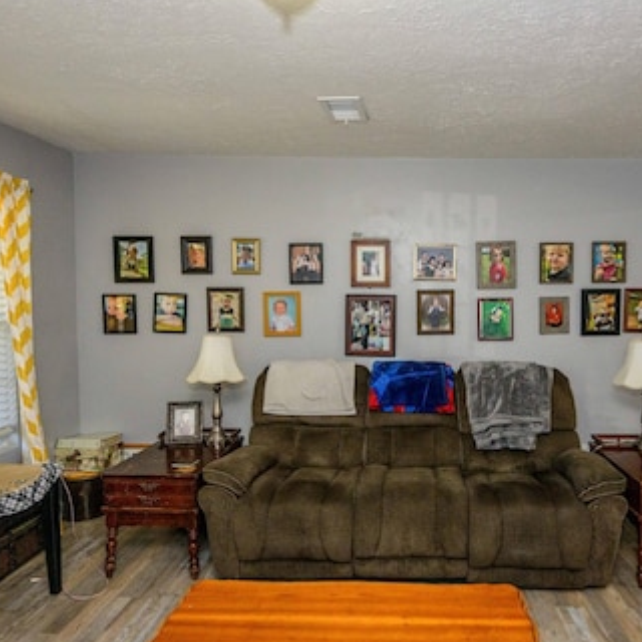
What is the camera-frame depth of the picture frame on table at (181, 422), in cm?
338.3
